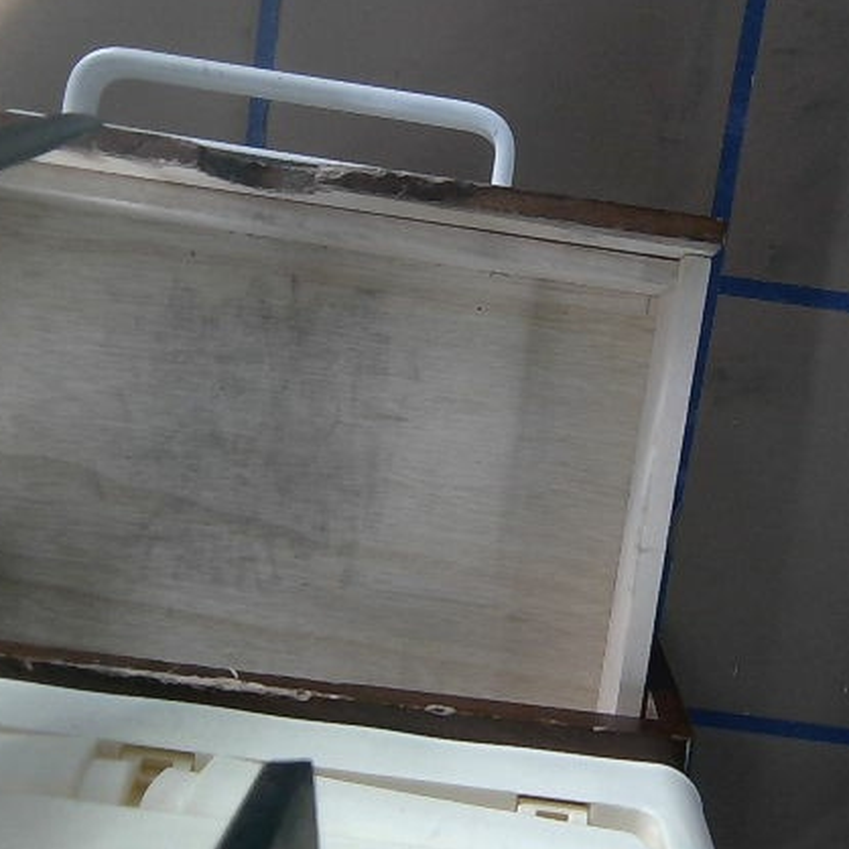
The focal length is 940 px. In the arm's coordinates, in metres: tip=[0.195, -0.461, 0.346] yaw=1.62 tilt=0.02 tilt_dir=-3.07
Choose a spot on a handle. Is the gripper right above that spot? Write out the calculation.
Handle: pixel (108, 63)
Going straight down, the gripper lands at: (561, 528)
Gap right in the picture ≈ -0.158 m
Gap up in the picture ≈ 0.177 m
Picture right, in the arm's axes = (cos(yaw), sin(yaw)) = (cos(1.62), sin(1.62)) = (-0.049, 0.999)
Picture up, in the arm's axes = (-sin(yaw), cos(yaw)) = (-0.999, -0.049)
Move = gap right * picture right + gap up * picture up = -0.158 * (-0.049, 0.999) + 0.177 * (-0.999, -0.049) = (-0.169, -0.167) m
New position = tip + move = (0.195, -0.461) + (-0.169, -0.167) = (0.026, -0.628) m
Length of the move = sqrt((-0.169)^2 + (-0.167)^2) = 0.238 m
Lined up (within 0.02 m)? 0.238 >= 0.02, so no
